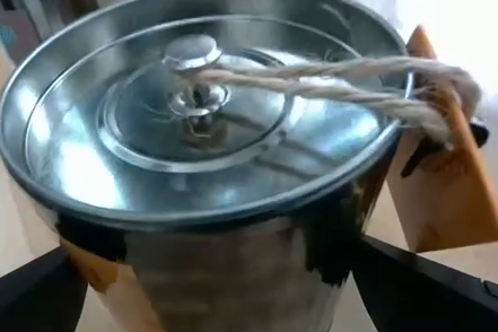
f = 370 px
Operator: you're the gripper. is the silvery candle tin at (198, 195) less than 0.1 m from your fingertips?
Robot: Yes.
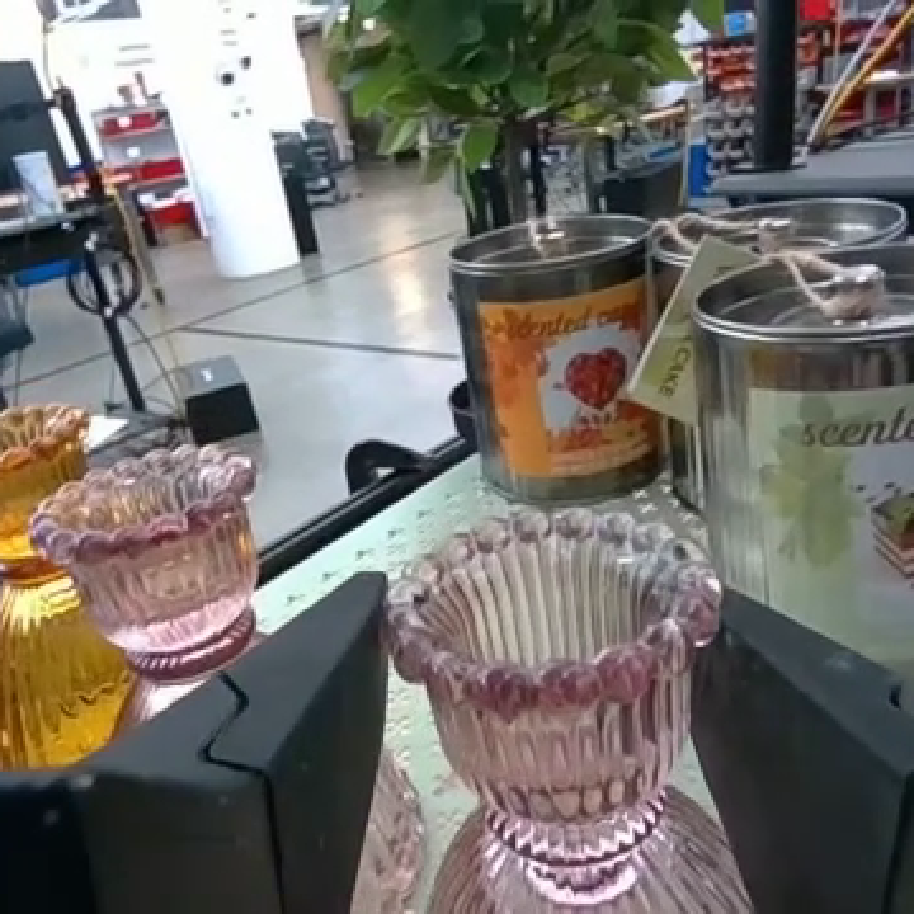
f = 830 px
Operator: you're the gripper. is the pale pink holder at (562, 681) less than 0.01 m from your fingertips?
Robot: No.
